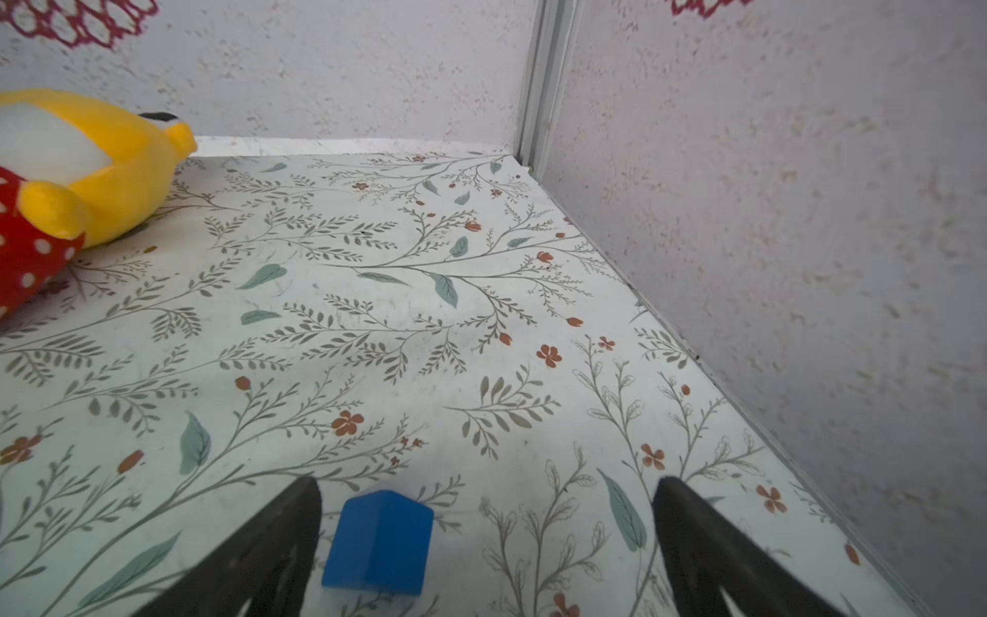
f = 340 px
Give me the width of the blue block, please.
4.0 cm

